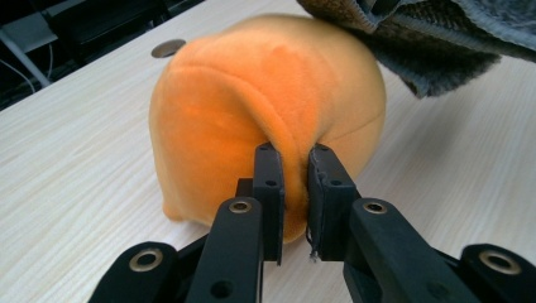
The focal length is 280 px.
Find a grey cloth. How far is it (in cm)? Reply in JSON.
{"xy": [422, 47], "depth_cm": 14.7}
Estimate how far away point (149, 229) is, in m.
0.191
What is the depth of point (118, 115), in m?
0.287
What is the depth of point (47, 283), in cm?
17.5
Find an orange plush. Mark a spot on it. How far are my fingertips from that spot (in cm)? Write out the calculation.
Where the fingertips would meet: pixel (291, 169), depth ~ 11.4 cm
Orange plush: pixel (274, 81), depth ~ 9.5 cm
Forward = object depth - fingertip depth = 9.5 - 11.4 = -1.9 cm
Right of the fingertips ~ -0.7 cm
Down from the fingertips ~ -3.2 cm
Straight-line distance = sqrt(forward**2 + right**2 + down**2) = sqrt((-1.9)**2 + (-0.7)**2 + (-3.2)**2) = 3.8 cm
